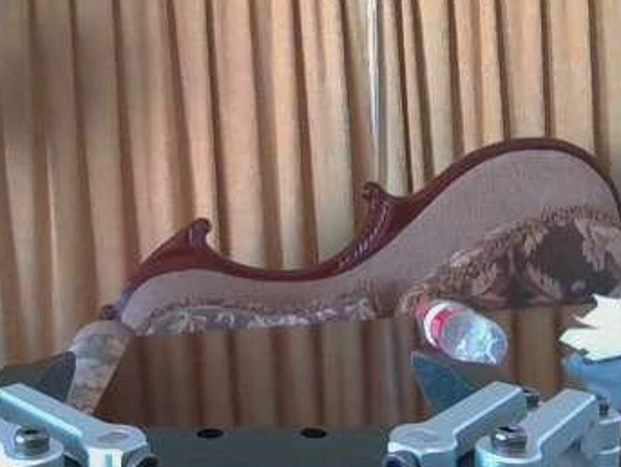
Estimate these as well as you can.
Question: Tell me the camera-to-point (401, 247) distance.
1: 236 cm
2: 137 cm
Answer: 1

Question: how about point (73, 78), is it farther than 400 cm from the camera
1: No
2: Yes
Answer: 1

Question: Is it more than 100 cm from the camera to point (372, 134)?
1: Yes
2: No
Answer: 1

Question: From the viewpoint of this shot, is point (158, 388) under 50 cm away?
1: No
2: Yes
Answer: 1

